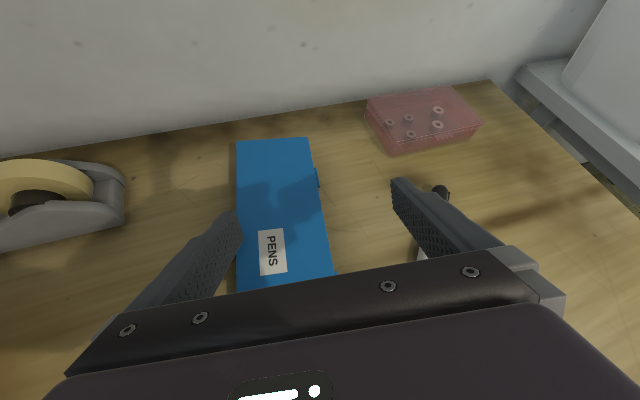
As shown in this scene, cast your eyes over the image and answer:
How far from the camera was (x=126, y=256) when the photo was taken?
0.798 ft

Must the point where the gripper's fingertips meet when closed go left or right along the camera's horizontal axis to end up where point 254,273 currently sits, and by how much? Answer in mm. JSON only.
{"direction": "left", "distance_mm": 49}

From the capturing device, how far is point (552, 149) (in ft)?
1.21

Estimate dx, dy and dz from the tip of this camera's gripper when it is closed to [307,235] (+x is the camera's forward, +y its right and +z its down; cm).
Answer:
(4.5, -0.7, 2.5)

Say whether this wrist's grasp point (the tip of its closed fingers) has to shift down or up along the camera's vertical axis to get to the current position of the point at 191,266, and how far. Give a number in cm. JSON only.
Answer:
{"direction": "down", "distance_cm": 2.4}

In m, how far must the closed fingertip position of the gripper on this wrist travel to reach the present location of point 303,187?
0.08

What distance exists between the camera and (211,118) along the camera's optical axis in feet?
1.11

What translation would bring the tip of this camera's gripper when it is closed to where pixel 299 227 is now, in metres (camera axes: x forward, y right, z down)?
(0.049, -0.015, 0.018)

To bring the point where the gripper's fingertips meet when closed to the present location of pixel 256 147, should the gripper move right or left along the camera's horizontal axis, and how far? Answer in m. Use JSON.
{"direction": "left", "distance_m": 0.065}

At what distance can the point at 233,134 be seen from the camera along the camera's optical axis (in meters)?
0.34

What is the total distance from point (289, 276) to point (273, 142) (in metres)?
0.15

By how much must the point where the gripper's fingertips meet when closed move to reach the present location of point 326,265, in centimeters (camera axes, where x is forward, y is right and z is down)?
(3.2, 0.9, 4.8)

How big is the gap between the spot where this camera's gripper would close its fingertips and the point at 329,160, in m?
0.15

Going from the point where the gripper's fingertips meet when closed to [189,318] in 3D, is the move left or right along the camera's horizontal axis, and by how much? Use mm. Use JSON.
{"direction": "left", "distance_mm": 31}

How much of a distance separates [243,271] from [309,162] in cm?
12.8

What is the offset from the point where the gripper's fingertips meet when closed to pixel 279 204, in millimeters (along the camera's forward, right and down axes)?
(60, -35, -3)

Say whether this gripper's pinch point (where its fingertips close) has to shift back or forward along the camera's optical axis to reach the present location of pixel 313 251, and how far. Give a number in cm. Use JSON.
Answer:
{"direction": "forward", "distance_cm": 3.8}

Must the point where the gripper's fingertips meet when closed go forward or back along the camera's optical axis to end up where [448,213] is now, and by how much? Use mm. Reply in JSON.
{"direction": "back", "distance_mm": 70}

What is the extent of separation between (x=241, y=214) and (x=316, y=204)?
2.76 inches

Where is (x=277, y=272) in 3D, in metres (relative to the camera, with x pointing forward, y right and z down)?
(0.211, -0.035, 0.059)
